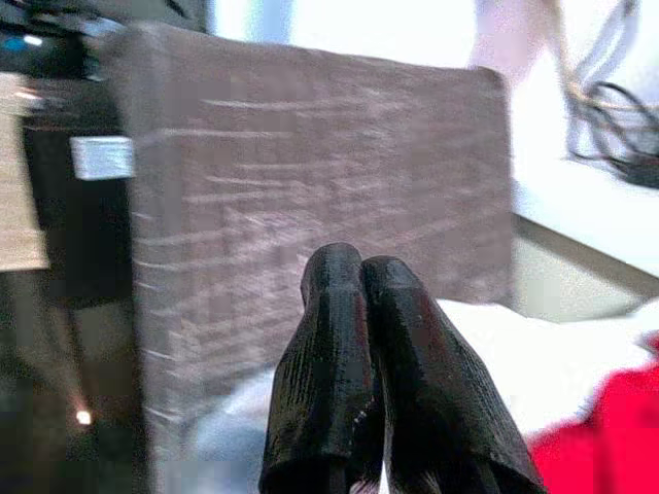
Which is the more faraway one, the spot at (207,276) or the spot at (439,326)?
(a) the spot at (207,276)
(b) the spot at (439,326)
(a) the spot at (207,276)
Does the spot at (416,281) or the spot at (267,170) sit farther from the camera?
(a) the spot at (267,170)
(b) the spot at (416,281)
(a) the spot at (267,170)
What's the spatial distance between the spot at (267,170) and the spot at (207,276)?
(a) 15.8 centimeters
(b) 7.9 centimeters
(b) 7.9 centimeters
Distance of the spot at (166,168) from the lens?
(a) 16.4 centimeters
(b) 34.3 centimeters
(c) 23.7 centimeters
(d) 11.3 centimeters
(c) 23.7 centimeters
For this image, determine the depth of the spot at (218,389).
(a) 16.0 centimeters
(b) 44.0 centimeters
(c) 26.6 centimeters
(c) 26.6 centimeters
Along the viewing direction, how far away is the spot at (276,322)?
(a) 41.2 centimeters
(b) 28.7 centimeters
(b) 28.7 centimeters
